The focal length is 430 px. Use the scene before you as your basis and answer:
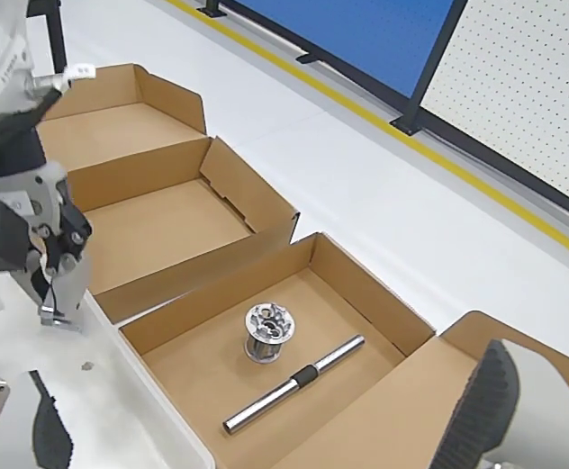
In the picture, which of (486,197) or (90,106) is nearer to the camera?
(90,106)

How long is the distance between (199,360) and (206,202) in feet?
0.935

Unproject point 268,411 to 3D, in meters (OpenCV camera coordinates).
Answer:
(-0.019, 0.196, 0.458)

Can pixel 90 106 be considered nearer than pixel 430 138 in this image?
Yes

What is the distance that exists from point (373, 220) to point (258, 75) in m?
0.990

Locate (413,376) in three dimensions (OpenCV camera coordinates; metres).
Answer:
(0.141, 0.156, 0.460)

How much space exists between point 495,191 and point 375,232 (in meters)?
0.714

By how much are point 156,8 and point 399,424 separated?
2517 millimetres

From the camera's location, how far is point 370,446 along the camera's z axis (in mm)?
389

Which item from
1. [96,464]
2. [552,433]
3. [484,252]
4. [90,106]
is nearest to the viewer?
[552,433]

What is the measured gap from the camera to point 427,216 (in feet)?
5.072

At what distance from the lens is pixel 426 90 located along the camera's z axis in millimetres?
2041

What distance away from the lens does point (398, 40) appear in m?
2.053

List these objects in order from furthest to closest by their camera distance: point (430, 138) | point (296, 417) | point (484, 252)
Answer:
point (430, 138)
point (484, 252)
point (296, 417)

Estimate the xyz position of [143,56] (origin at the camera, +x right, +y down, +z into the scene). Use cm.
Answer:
(-60.5, -74.7, 198.2)

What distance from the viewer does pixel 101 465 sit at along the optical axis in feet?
1.248

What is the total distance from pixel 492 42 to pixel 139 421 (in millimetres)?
1962

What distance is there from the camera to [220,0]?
8.277 feet

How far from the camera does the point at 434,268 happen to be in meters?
1.345

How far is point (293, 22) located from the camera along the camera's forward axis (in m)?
2.314

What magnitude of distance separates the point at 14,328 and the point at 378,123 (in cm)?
177.4

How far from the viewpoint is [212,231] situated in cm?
65.8

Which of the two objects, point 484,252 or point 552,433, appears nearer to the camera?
point 552,433
